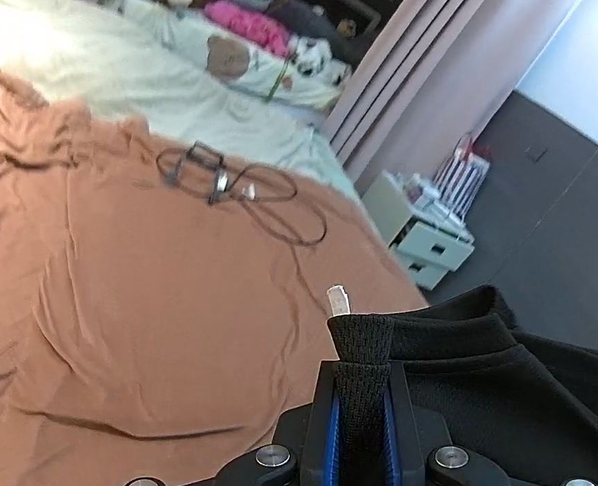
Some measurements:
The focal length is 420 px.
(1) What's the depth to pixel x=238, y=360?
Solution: ~23.6 in.
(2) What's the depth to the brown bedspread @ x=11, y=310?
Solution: ~17.8 in.
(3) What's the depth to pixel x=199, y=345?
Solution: ~23.1 in.
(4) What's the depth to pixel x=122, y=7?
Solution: ~51.2 in.
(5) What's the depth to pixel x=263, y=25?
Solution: ~65.5 in.
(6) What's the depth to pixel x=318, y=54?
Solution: ~69.8 in.
